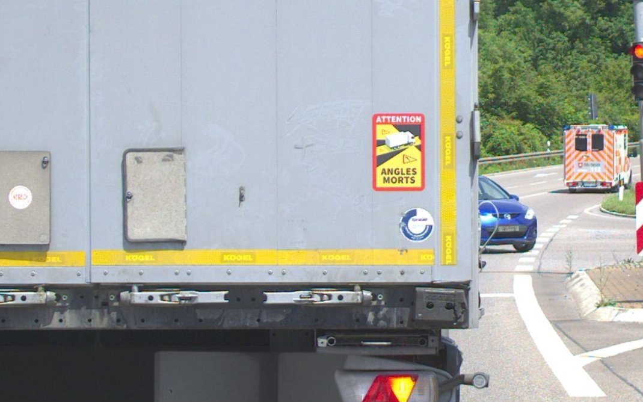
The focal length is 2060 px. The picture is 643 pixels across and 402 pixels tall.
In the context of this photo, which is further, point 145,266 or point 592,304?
point 592,304

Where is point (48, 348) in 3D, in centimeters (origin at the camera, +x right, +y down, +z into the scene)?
(-119, 64, 903)

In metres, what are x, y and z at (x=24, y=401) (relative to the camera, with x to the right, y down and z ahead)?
(-0.99, 0.67, 6.90)

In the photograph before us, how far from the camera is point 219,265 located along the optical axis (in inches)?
262

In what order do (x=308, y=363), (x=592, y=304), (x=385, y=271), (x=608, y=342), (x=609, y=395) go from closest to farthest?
(x=385, y=271) → (x=308, y=363) → (x=609, y=395) → (x=608, y=342) → (x=592, y=304)

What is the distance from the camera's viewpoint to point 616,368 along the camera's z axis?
1599 centimetres

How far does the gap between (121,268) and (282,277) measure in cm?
52

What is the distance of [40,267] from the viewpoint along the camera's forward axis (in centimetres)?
670

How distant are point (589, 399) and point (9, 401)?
24.5 ft

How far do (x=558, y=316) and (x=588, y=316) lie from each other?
31cm

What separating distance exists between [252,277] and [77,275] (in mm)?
571

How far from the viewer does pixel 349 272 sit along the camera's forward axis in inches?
262

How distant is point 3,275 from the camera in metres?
6.70

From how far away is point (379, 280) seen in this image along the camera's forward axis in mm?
6684

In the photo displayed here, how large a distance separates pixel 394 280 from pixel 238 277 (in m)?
0.50

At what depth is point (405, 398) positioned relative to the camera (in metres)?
7.09

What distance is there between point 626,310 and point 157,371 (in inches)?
404

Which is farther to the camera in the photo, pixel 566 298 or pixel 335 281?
pixel 566 298

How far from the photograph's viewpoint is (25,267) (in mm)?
6699

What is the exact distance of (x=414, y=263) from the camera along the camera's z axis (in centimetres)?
672

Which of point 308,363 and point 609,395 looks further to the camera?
point 609,395

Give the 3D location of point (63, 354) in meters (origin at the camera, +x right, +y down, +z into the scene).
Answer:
(-1.14, 0.68, 9.15)

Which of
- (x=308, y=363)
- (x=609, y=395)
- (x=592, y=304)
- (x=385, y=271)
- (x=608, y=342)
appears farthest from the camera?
(x=592, y=304)
